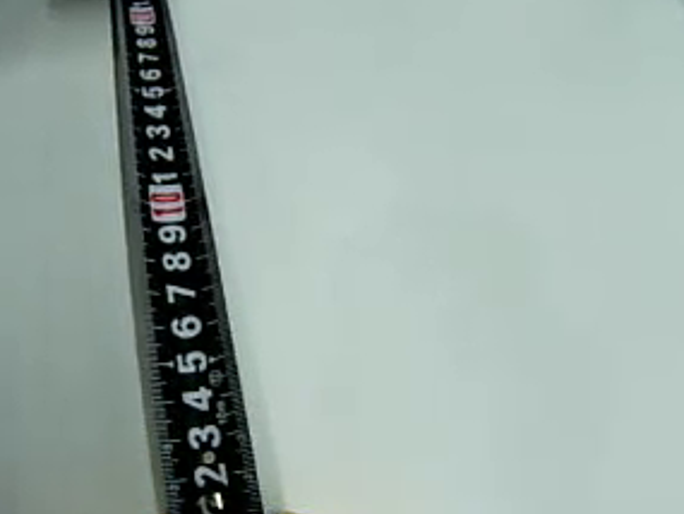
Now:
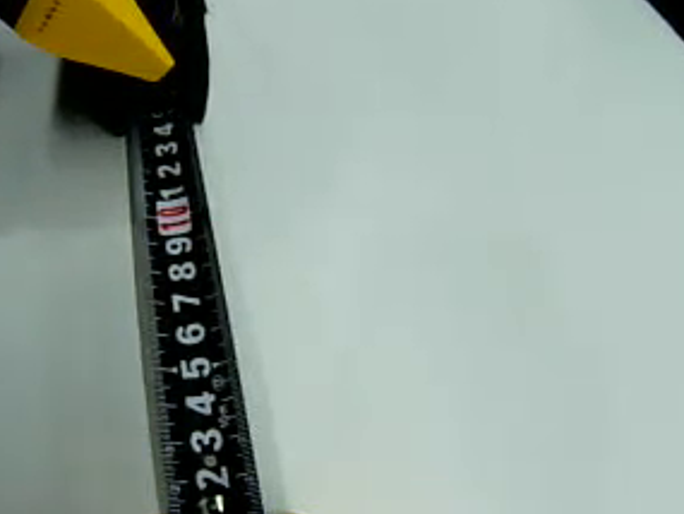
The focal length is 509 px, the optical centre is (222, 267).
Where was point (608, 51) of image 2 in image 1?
out of view
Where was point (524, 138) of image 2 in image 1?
[444, 7]
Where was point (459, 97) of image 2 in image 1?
out of view
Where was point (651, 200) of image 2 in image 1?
[569, 63]
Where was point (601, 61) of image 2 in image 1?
out of view
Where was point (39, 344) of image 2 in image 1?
[27, 149]
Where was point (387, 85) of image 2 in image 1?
out of view
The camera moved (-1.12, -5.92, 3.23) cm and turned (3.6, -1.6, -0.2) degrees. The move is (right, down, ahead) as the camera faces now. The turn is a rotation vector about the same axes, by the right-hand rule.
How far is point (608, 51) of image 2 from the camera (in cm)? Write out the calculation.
In image 1: out of view, so can't triangulate
Estimated depth ≈ 20.8 cm
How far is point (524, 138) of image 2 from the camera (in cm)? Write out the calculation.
In image 1: (444, 7)
Lens distortion: too large to triangulate
Estimated depth ≈ 18.0 cm
